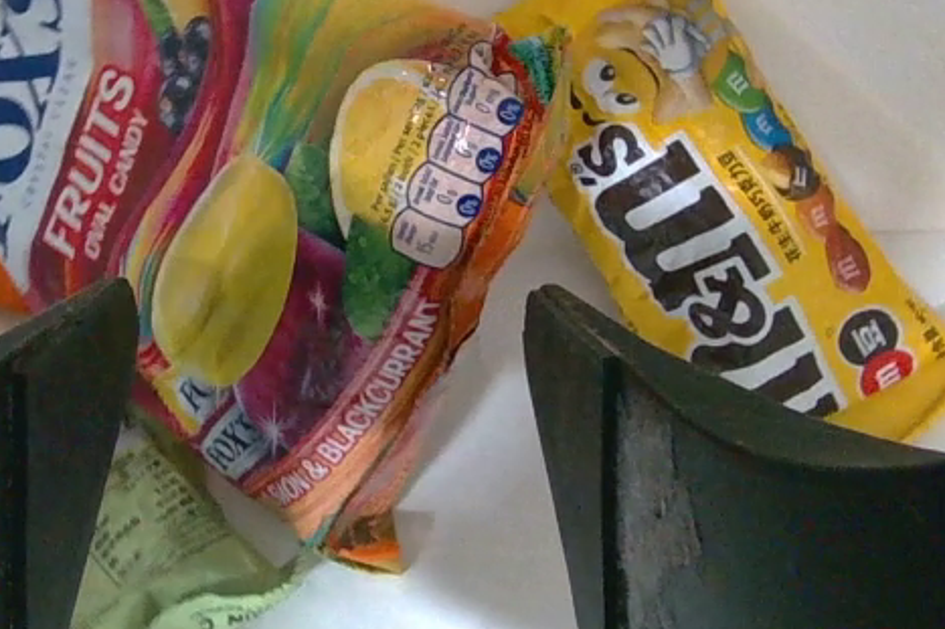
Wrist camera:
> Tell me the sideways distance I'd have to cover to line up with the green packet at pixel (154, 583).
left 1.6 in
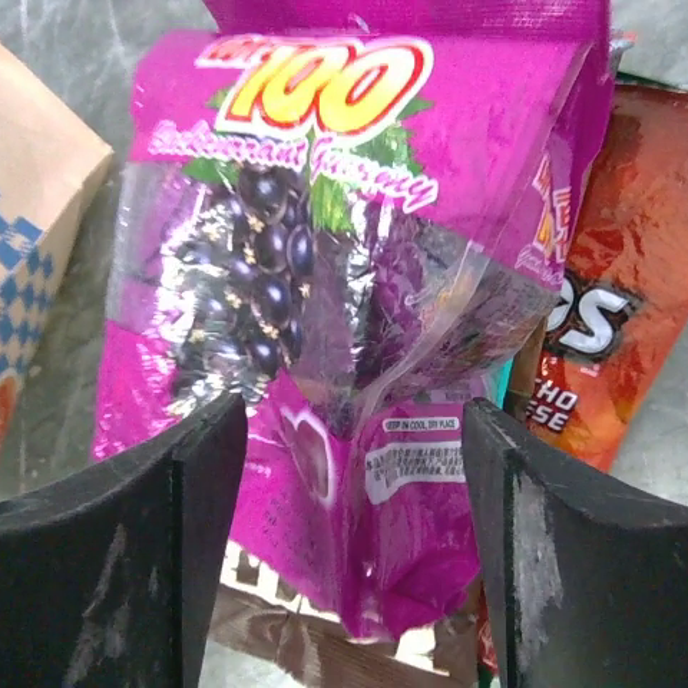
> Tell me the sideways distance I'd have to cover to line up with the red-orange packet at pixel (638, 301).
right 3.8 in
